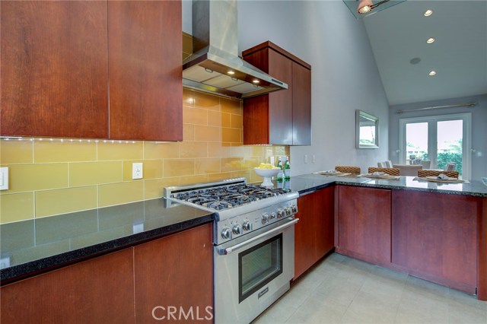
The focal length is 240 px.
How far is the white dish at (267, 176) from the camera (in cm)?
230.1
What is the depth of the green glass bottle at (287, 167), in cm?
286.3
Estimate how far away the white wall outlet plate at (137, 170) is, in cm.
162.8
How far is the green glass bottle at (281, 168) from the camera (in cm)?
266.6
